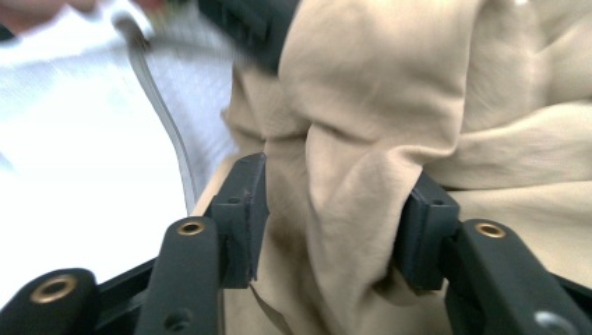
- From where this photo was taken, how far away is the surface at column 405, row 313? Reply in plain English.
- 8.3 centimeters from the camera.
- From this vantage point, how far off is the garment located at column 390, row 105? Reply in plain English.
- Around 10.4 centimeters.
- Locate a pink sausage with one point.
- No pink sausage in view, so I can't say.
